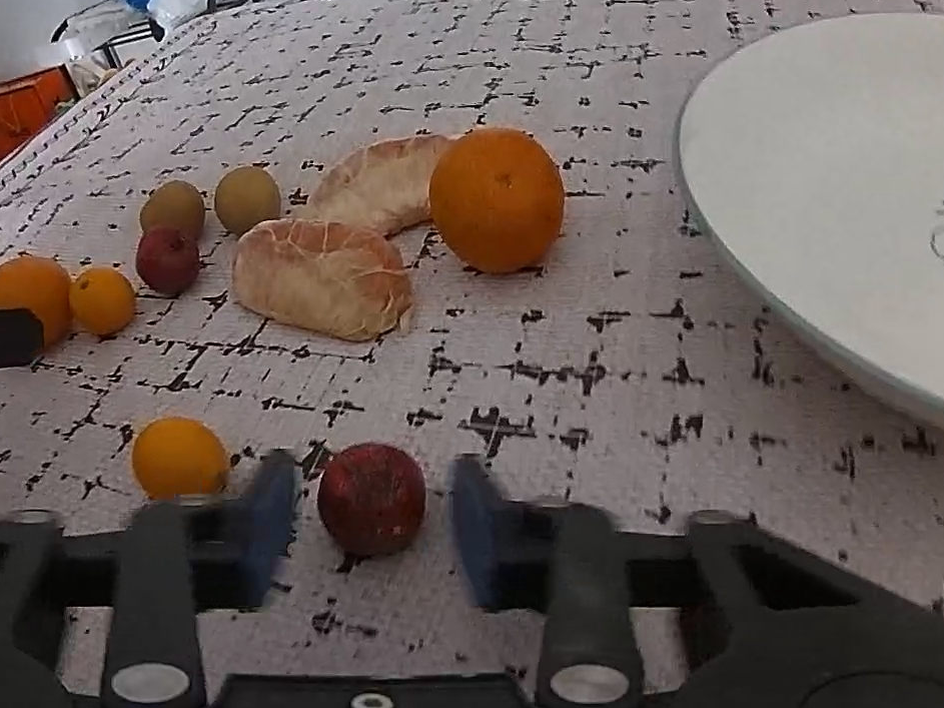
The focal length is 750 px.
Turning the picture 90 degrees clockwise into portrait, which half would hold the small orange at (178, 456), the bottom or top? top
Which border of the image, left or right, is nearer to the small orange at (178, 456)? left
